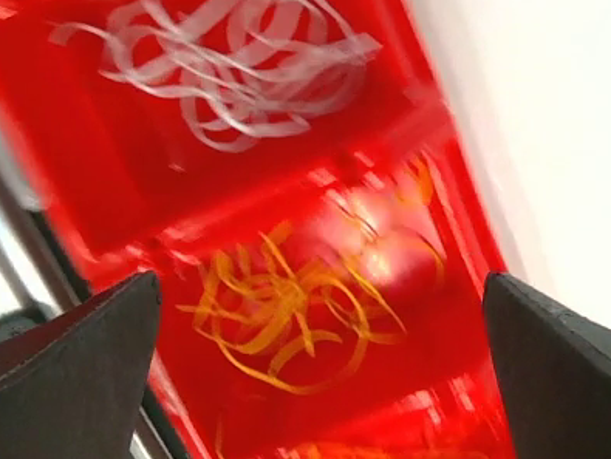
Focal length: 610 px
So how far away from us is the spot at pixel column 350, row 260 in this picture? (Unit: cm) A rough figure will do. 33
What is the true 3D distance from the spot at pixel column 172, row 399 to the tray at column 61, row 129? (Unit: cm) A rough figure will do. 13
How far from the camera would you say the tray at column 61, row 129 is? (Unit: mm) 268
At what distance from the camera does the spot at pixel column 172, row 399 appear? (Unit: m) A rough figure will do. 0.28
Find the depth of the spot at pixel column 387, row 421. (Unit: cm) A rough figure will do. 29
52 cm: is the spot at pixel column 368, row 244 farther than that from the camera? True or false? false
